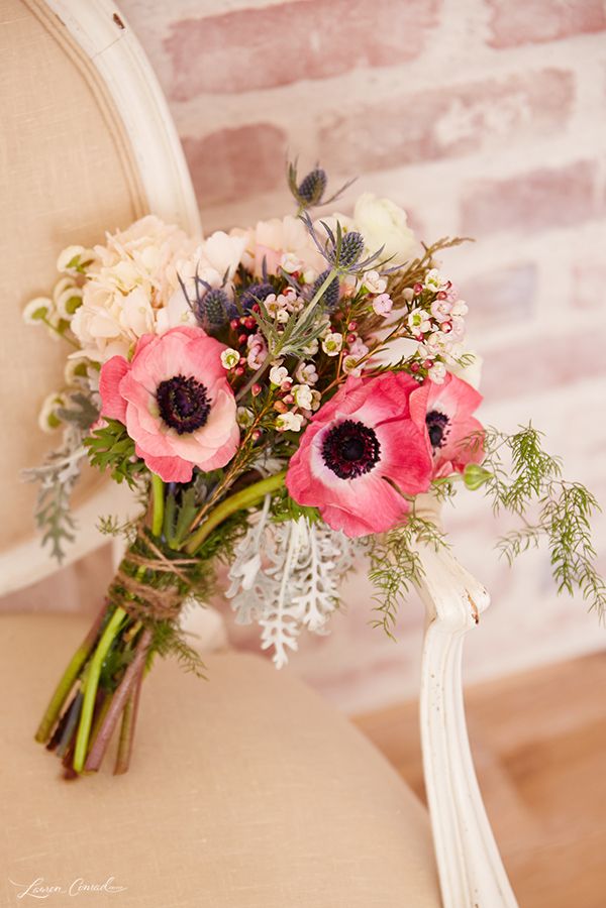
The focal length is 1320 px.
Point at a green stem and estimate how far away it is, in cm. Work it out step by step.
Position in the image: (92, 689)
Opposite edges: (74, 768), (116, 608)
Size in the image = sqrt((116 - 74)^2 + (768 - 608)^2) = 165 px
Physical size: about 9.3 cm
Depth = focal length * physical size / size in the image = 1320 * 9.3 / 165 = 74.4 cm
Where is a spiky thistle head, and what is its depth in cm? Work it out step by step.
Position in the image: (341, 247)
Opposite edges: (300, 217), (369, 266)
Size in the image = sqrt((369 - 300)^2 + (266 - 217)^2) = 85 px
Physical size: about 4.1 cm
Depth = focal length * physical size / size in the image = 1320 * 4.1 / 85 = 63.7 cm
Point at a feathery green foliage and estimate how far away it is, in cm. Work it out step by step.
Position in the image: (398, 567)
Opposite edges: (375, 627), (417, 517)
Size in the image = sqrt((417 - 375)^2 + (627 - 517)^2) = 118 px
Physical size: about 6.2 cm
Depth = focal length * physical size / size in the image = 1320 * 6.2 / 118 = 69.4 cm
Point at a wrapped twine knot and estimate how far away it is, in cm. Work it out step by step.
Position in the image: (146, 584)
Opposite edges: (126, 611), (175, 558)
Size in the image = sqrt((175 - 126)^2 + (611 - 558)^2) = 72 px
Physical size: about 4.0 cm
Depth = focal length * physical size / size in the image = 1320 * 4.0 / 72 = 73.3 cm
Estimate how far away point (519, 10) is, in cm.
91.3
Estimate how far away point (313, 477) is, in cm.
66.0
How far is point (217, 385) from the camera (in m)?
0.67
